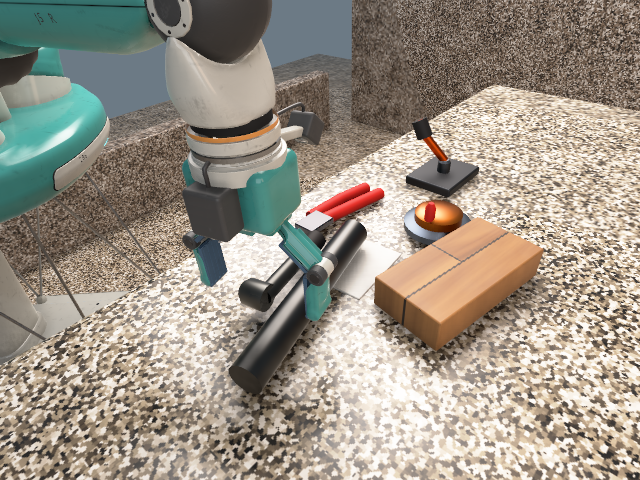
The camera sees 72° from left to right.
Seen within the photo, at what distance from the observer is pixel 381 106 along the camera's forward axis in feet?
8.899

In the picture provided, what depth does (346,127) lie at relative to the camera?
2841 millimetres

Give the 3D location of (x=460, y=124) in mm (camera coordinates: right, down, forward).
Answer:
(257, -211, 805)

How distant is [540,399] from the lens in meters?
0.348

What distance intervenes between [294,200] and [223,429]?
0.183m

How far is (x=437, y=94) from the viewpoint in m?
2.423

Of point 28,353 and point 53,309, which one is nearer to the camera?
point 28,353

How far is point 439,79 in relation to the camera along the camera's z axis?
2.375 meters

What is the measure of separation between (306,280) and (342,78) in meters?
3.654

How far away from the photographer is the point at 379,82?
2.642 m

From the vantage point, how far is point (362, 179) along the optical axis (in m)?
0.650

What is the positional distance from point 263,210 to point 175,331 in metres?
0.191

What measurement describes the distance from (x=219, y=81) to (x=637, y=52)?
2105 mm

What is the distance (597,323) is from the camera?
0.409 m

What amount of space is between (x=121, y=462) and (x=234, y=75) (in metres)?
0.282

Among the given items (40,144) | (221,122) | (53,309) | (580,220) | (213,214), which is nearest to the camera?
(221,122)

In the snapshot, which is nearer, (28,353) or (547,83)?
(28,353)

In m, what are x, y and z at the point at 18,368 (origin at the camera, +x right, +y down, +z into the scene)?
(-0.268, 0.114, 0.392)

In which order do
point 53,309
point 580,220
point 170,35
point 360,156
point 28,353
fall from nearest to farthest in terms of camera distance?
point 170,35 < point 28,353 < point 580,220 < point 53,309 < point 360,156

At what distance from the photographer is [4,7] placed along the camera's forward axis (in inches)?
11.46

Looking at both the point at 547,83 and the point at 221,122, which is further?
the point at 547,83

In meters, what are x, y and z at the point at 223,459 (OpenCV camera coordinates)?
(-0.070, 0.159, 0.319)

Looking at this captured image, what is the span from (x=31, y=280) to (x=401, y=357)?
178.4cm
